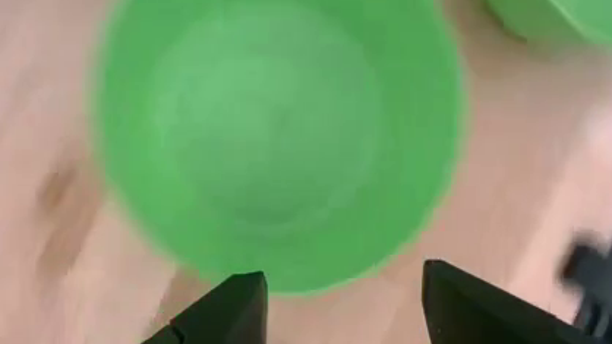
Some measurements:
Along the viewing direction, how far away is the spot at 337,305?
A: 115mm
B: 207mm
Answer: B
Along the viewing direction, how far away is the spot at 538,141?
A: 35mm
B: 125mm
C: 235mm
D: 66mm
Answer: C
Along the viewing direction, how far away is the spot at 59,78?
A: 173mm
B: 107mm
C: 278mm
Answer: A
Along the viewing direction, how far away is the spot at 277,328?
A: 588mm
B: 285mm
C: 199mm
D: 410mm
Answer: C
